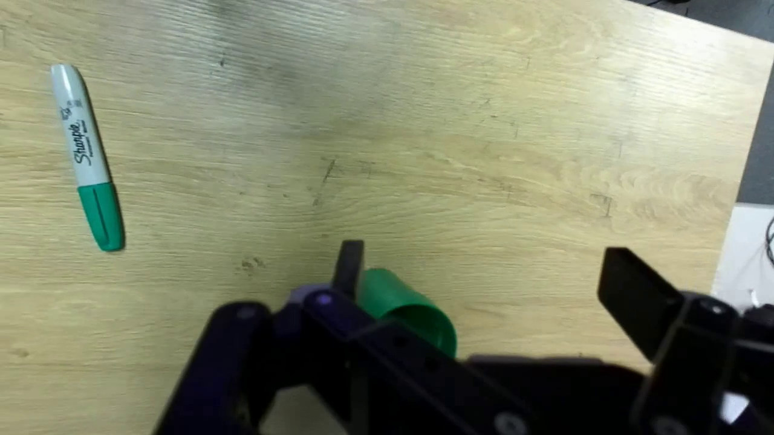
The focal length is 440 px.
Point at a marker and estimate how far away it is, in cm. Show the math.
Position in the image: (87, 157)
Opposite edges: (61, 64), (113, 250)
Size in pixels = sqrt((113 - 61)**2 + (250 - 64)**2) = 193 px
Actual size ~ 14.0 cm
Depth = focal length * actual size / size in pixels = 440 * 14.0 / 193 = 31.9 cm
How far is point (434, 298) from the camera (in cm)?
43.3
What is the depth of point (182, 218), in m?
0.361
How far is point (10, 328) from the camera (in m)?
0.343
